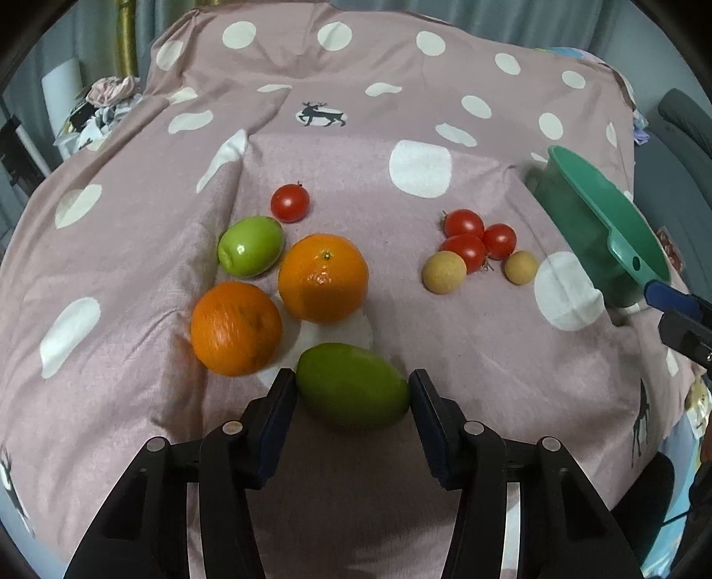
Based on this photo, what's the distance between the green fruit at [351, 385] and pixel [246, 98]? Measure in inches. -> About 18.0in.
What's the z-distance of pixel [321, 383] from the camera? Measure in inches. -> About 4.0in.
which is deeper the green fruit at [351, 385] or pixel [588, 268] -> Pixel [588, 268].
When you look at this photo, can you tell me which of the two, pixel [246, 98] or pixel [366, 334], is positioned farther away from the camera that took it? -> Pixel [246, 98].
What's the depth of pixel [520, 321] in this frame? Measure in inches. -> About 6.6in.
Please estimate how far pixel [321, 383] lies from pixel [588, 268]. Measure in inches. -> About 9.5in.
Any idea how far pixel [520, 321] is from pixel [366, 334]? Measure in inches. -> About 4.4in.
